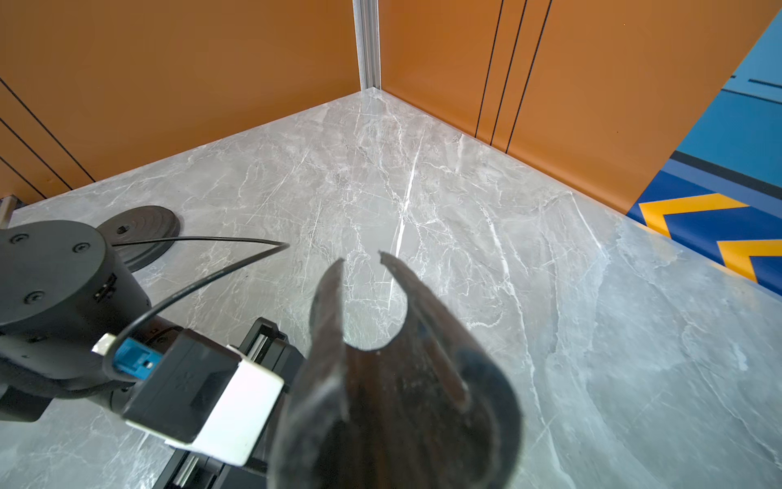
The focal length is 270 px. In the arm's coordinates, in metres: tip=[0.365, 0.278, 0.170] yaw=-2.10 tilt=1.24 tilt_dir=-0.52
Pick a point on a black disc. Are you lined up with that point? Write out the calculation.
Black disc: at (150, 221)
Going straight down, the gripper lands at: (391, 467)
Error right in the picture ≈ -0.323 m
Error up in the picture ≈ 0.245 m
Picture right, in the arm's axes = (cos(yaw), sin(yaw)) = (cos(-2.10), sin(-2.10)) = (-0.505, -0.863)
Picture up, in the arm's axes = (-sin(yaw), cos(yaw)) = (0.863, -0.505)
Move = error right · picture right + error up · picture up = -0.323 · (-0.505, -0.863) + 0.245 · (0.863, -0.505) = (0.375, 0.155) m
Target = tip + move = (0.365, 0.278) + (0.375, 0.155) = (0.740, 0.433) m
Distance to move = √(0.375² + 0.155²) = 0.406 m
Lined up (within 0.02 m)? 0.406 ≥ 0.02, so no
